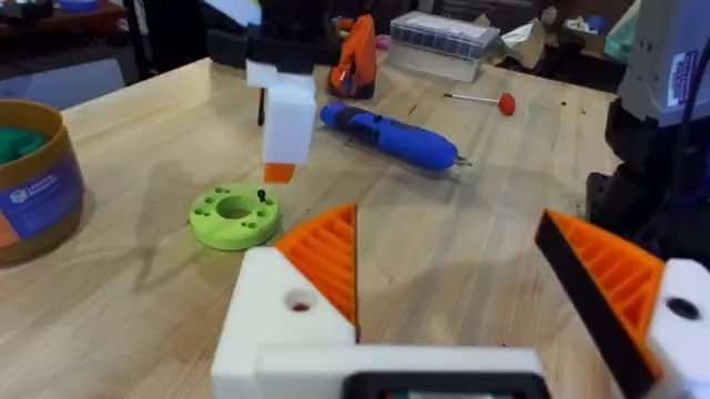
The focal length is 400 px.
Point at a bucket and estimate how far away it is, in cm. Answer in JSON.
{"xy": [40, 177], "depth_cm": 32.7}
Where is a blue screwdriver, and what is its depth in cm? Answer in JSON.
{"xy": [413, 143], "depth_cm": 51.9}
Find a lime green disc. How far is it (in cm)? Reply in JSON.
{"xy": [235, 216], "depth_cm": 42.5}
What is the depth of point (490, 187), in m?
0.518
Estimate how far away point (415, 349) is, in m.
0.104
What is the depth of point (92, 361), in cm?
28.9
